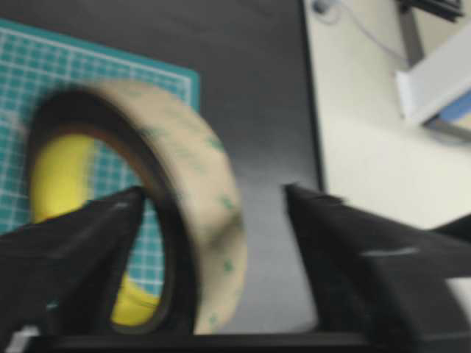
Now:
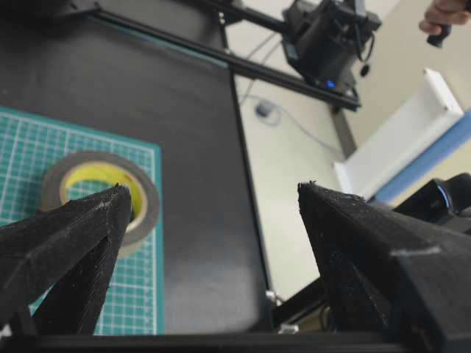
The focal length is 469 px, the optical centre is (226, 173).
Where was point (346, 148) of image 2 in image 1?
[412, 54]
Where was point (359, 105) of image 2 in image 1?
[461, 14]
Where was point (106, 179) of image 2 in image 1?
hidden
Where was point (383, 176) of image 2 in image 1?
[453, 92]
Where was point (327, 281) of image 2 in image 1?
on the gripper
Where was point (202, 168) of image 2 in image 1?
[253, 103]
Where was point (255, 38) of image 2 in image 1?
out of view
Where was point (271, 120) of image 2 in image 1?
[329, 18]
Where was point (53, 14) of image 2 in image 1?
out of view
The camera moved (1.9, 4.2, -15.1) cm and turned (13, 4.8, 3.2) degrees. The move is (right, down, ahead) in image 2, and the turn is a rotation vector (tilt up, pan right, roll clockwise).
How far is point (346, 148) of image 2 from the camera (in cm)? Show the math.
Match in image 1: (412, 54)
Lens distortion: small
Without the rotation = (412, 54) rotated by (-13, -4.8, -3.2) degrees = (359, 156)
Disparity in x = 359 − 346 = 13 px
Pixels from centre = 359 − 226 = 133 px
Depth = (focal length × move right − pixels from centre × move ahead) / disparity = (469 × 1.9 − 133 × (-15.1)) / 13 = (891.1 − (-2008.3)) / 13 = 2899.4 / 13 = 223.0 cm
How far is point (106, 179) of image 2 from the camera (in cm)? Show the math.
Match in image 1: hidden, so can't triangulate
Depth ≈ 50.7 cm
